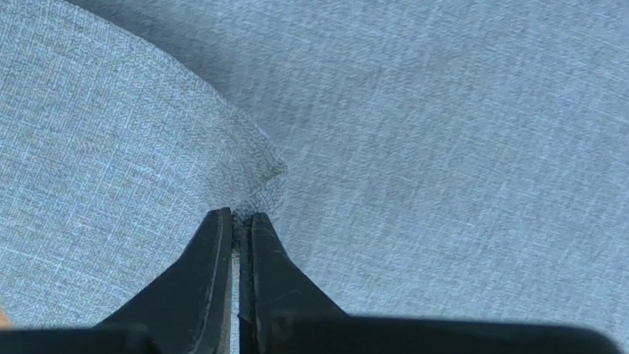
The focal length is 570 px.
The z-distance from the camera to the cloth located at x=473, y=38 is 22.6 centimetres.
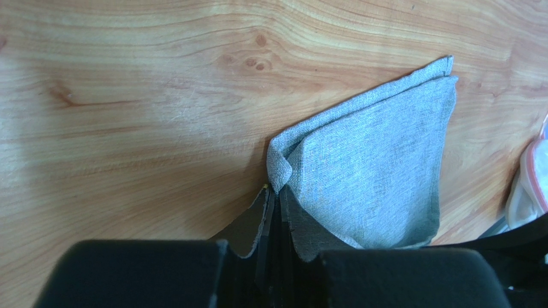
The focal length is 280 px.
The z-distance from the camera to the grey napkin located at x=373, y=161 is 20.2 centimetres.
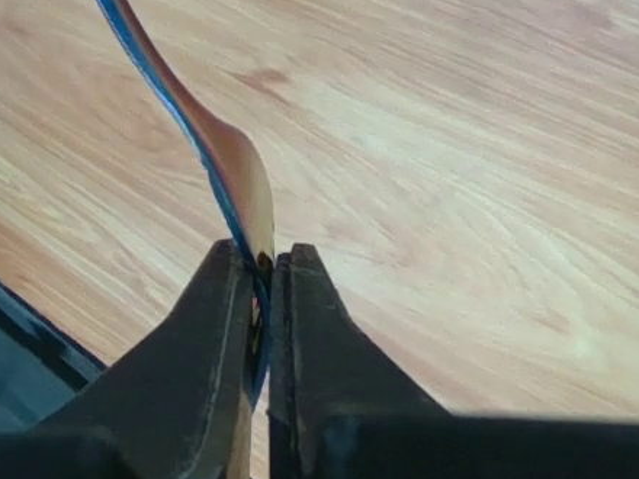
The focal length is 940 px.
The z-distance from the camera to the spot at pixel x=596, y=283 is 24.7 centimetres.
